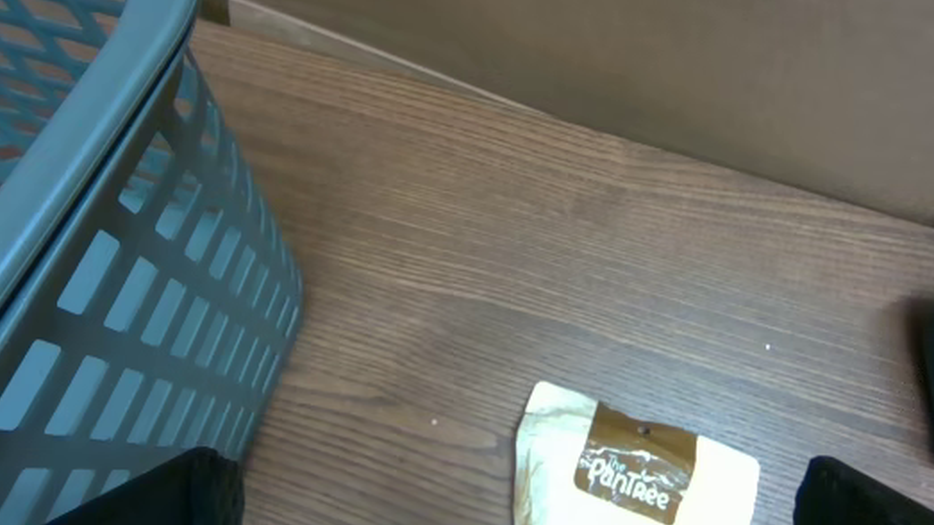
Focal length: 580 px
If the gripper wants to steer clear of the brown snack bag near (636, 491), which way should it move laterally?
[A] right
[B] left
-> [B]
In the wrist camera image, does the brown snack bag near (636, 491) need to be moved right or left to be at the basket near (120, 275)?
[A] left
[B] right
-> [A]
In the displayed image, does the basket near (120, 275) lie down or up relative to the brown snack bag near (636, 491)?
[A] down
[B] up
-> [B]
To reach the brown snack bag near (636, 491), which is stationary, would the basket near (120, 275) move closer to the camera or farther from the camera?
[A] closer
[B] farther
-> [B]
